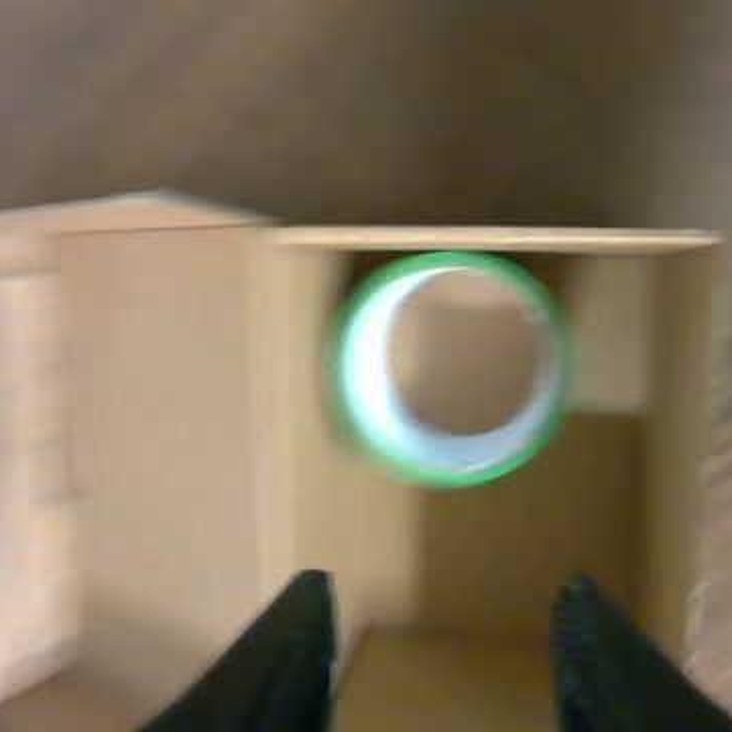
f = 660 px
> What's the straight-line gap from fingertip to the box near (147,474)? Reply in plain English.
The box is located 191 millimetres from the end effector's fingertips.
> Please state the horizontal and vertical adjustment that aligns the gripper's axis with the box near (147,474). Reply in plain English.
The alignment correction needed for the box near (147,474) in the tool frame is 115 millimetres left and 73 millimetres down.
